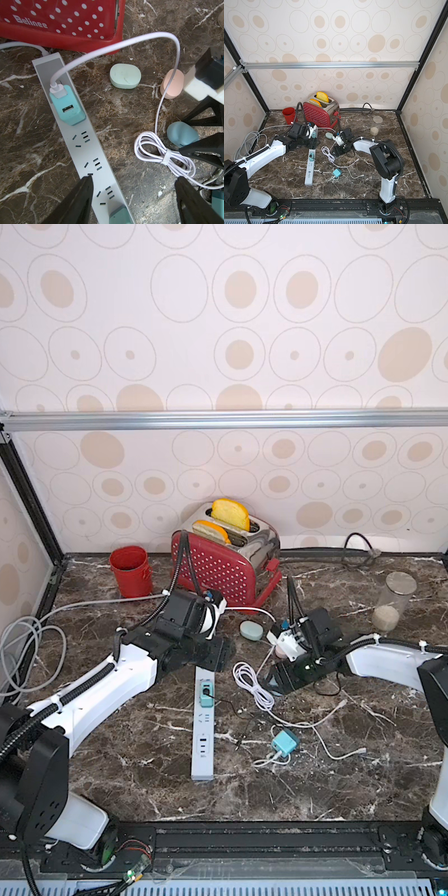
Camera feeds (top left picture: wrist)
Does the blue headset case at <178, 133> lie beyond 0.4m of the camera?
No.
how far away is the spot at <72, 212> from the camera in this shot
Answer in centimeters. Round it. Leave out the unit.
7
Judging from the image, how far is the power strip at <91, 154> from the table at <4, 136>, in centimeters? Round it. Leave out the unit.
14
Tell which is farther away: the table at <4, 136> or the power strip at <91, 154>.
table
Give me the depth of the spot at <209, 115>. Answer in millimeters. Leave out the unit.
245
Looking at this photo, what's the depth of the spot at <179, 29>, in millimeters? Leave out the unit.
290
